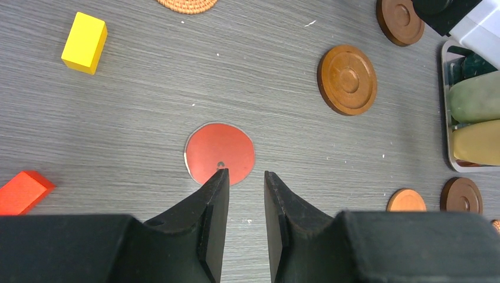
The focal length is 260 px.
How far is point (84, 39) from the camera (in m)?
0.244
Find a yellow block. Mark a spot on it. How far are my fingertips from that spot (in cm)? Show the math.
Where the fingertips would meet: at (244, 173), depth ≈ 14.9 cm
Yellow block: at (84, 42), depth ≈ 24.3 cm
Forward = object depth - fingertip depth = 24.3 - 14.9 = 9.4 cm
Right of the fingertips ≈ -15.7 cm
Down from the fingertips ≈ -11.4 cm
Straight-line distance = sqrt(forward^2 + right^2 + down^2) = sqrt(9.4^2 + (-15.7)^2 + (-11.4)^2) = 21.6 cm
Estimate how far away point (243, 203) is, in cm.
31.8
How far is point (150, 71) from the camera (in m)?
0.288
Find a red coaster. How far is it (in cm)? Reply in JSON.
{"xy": [219, 152], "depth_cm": 31.0}
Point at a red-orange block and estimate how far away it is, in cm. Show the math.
Location: (23, 191)
Edge pixels: (10, 179), (33, 207)
Size in the image = sqrt((33 - 10)^2 + (207 - 179)^2) = 36 px
Actual size ≈ 3.0 cm
Depth = focal length * actual size / size in the image = 260 * 3.0 / 36 = 21.7 cm
